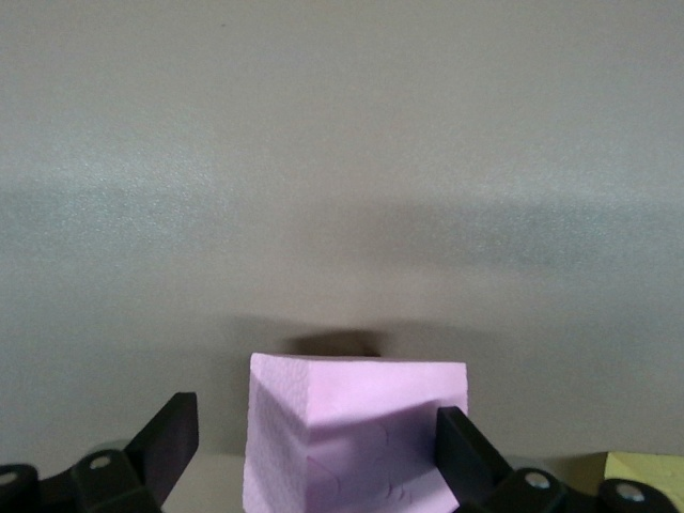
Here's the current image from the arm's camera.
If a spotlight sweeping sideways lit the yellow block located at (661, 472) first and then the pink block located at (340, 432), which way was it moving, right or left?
left

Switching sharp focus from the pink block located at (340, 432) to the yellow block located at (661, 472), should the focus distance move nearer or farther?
farther

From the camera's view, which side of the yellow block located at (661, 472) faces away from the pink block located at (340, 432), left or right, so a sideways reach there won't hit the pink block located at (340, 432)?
right

